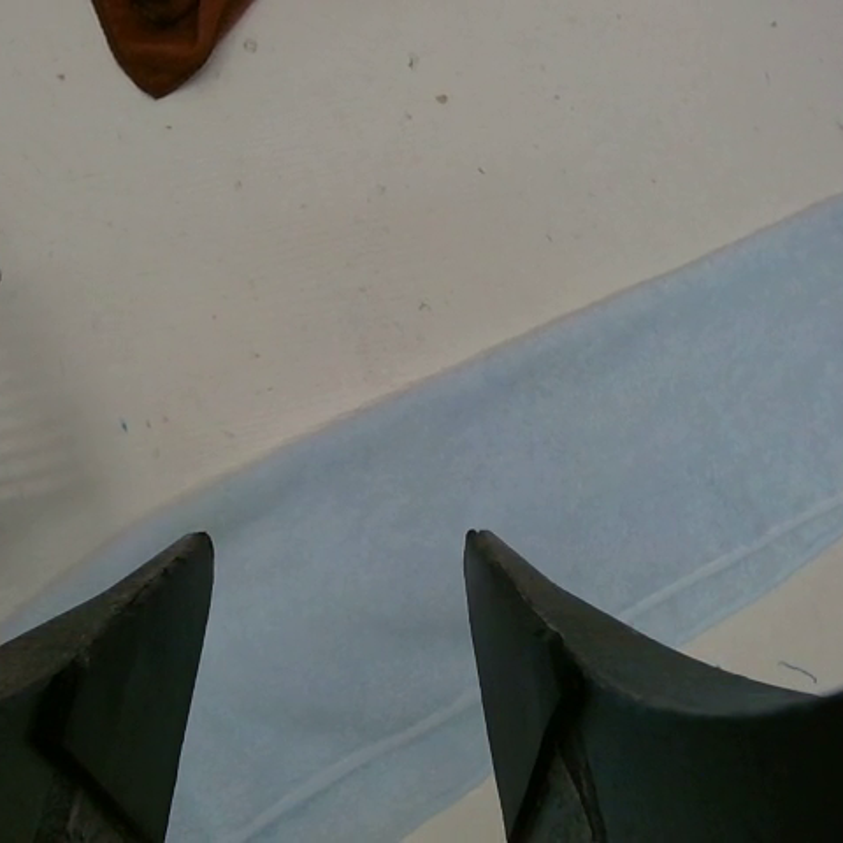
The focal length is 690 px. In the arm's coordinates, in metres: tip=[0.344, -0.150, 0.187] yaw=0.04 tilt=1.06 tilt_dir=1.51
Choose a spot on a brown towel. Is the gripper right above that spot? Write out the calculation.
Brown towel: pixel (162, 39)
Where the gripper would land: (288, 558)
Gap right in the image ≈ -0.072 m
Gap up in the image ≈ 0.257 m
Image right, in the arm's axes = (cos(yaw), sin(yaw)) = (cos(0.04), sin(0.04)) = (0.999, 0.040)
Image up, in the arm's axes = (-sin(yaw), cos(yaw)) = (-0.040, 0.999)
Move = gap right * image right + gap up * image up = -0.072 * (0.999, 0.040) + 0.257 * (-0.040, 0.999) = (-0.082, 0.254) m
Goal = tip + move = (0.344, -0.150) + (-0.082, 0.254) = (0.262, 0.104) m
Distance to move = sqrt((-0.082)^2 + 0.254^2) = 0.267 m
Lined up (within 0.02 m)? 0.267 >= 0.02, so no
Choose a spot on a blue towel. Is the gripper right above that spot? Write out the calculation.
Blue towel: pixel (670, 446)
Where the gripper would land: (288, 558)
Gap right in the image ≈ 0.204 m
Gap up in the image ≈ 0.060 m
Image right, in the arm's axes = (cos(yaw), sin(yaw)) = (cos(0.04), sin(0.04)) = (0.999, 0.040)
Image up, in the arm's axes = (-sin(yaw), cos(yaw)) = (-0.040, 0.999)
Move = gap right * image right + gap up * image up = 0.204 * (0.999, 0.040) + 0.060 * (-0.040, 0.999) = (0.201, 0.068) m
Goal = tip + move = (0.344, -0.150) + (0.201, 0.068) = (0.545, -0.082) m
Distance to move = sqrt(0.201^2 + 0.068^2) = 0.212 m
Lined up (within 0.02 m)? 0.212 >= 0.02, so no
